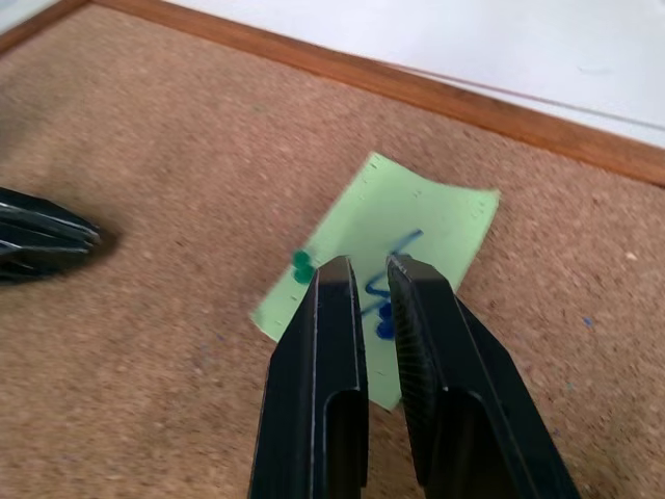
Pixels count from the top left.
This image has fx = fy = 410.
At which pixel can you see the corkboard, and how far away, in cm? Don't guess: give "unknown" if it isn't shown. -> x=157, y=344, 13cm
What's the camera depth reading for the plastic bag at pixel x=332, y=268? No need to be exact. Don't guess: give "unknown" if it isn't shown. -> unknown
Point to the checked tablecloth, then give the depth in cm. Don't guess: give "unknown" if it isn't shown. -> unknown
